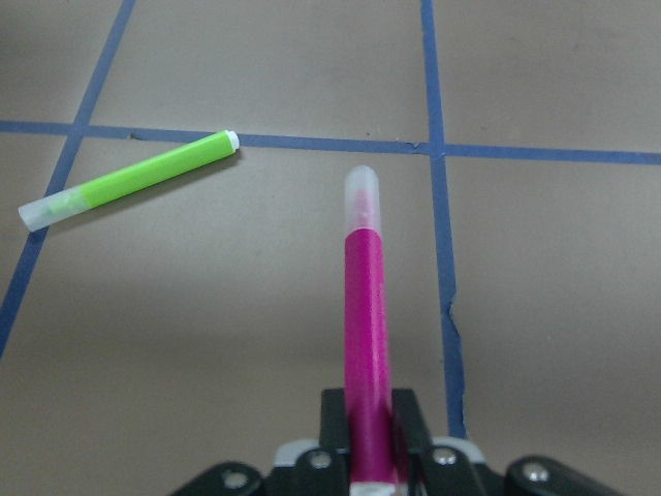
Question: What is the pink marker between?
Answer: The black gripper's jaws.

Question: Need depth of the pink pen at 367,332 from the camera. Use centimetres.
Answer: 16.8

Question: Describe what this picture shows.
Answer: A black gripper holds a pink marker above a brownish surface marked with lines of blue tape, where a green marker is lying.

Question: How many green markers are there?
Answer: There is one green marker.

